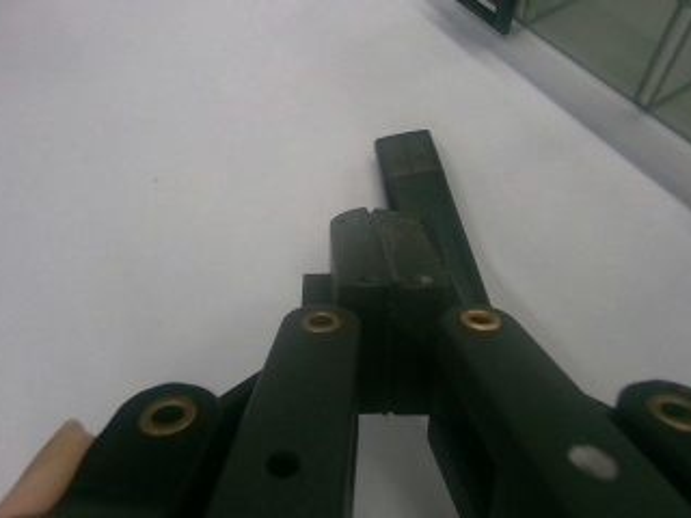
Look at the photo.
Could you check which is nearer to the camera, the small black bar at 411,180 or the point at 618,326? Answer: The point at 618,326
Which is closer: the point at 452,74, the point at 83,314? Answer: The point at 83,314
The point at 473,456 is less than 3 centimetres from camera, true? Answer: No
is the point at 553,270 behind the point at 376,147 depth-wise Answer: No
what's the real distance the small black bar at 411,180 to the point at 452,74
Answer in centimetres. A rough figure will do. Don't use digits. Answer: Five centimetres
